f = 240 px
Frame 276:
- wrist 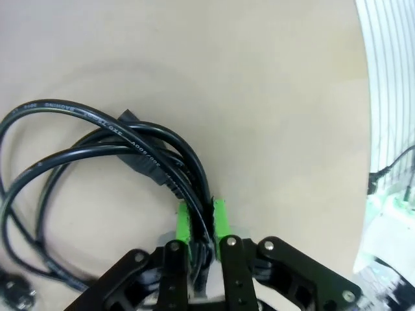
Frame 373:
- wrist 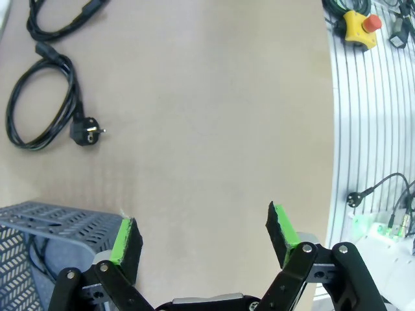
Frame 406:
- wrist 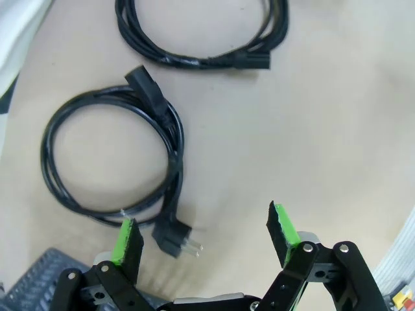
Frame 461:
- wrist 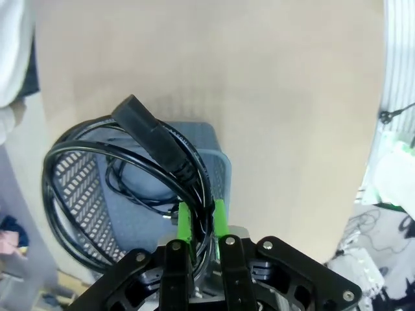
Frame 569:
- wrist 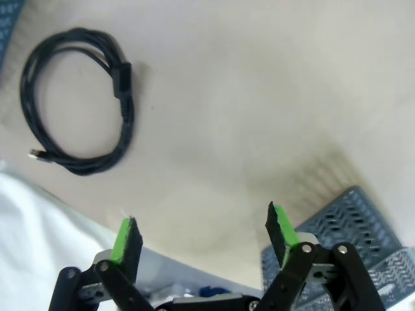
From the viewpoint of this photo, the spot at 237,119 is 241 millimeters away.
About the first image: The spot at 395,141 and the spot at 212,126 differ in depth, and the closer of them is the spot at 212,126.
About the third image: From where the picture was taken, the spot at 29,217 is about 238 millimeters away.
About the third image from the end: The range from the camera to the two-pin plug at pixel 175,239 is 224 millimeters.
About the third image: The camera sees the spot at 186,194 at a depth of 245 millimeters.
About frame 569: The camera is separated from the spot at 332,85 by 216 millimeters.
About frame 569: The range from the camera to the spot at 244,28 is 191 millimeters.
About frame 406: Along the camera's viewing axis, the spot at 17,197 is 231 millimeters out.
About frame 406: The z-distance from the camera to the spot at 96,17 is 194 millimeters.
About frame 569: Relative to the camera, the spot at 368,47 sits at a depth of 189 millimeters.
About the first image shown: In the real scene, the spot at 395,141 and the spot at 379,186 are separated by 102 millimeters, point to point.
